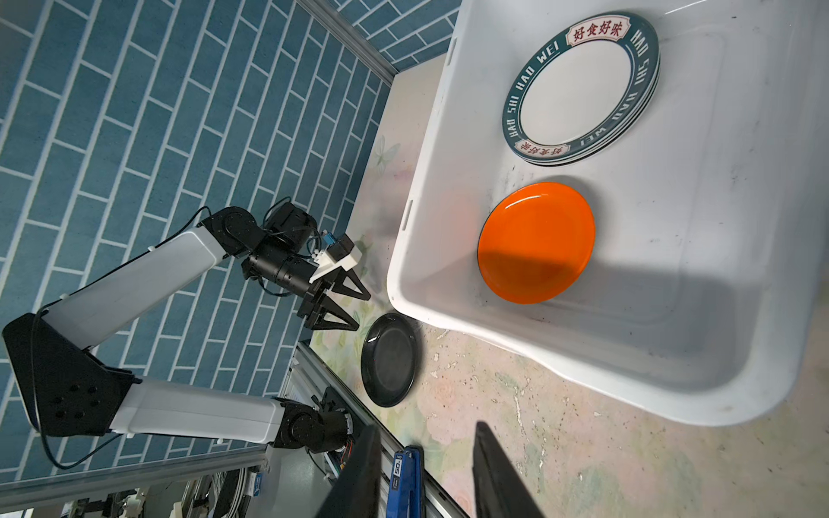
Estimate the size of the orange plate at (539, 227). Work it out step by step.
Actual size ≈ 14.5 cm
Opposite edges: (500, 202), (572, 283)
Size in pixels = √((572 - 500)² + (283 - 202)²) = 108 px
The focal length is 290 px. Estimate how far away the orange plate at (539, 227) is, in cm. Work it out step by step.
Depth = focal length · actual size / size in pixels = 290 · 14.5 / 108 = 38.9 cm
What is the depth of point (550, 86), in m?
0.404
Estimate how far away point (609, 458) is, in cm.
29.2
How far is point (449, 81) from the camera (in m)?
0.367
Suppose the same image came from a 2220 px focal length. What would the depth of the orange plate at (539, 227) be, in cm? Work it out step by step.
Depth = focal length · actual size / size in pixels = 2220 · 14.5 / 108 = 298.1 cm
